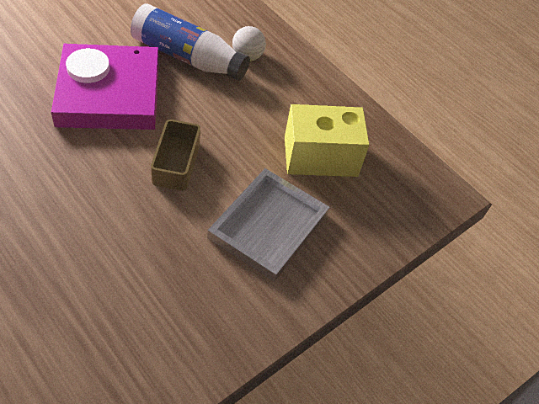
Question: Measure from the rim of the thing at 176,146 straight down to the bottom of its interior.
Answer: approx. 2.4cm

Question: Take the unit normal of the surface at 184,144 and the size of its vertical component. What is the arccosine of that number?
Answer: approx. 0°

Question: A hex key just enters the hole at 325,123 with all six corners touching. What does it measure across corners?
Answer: approx. 1.9cm

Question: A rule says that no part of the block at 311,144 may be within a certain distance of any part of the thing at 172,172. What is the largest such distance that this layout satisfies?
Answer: approx. 9.2cm

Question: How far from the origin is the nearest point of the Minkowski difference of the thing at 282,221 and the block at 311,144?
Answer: approx. 1.8cm

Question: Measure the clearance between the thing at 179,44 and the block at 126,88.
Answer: approx. 0.4cm

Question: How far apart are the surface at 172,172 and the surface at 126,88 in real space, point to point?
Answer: approx. 12.7cm

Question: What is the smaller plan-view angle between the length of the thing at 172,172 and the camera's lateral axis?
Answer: approx. 81°

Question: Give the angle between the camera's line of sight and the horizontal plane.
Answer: approx. 54°

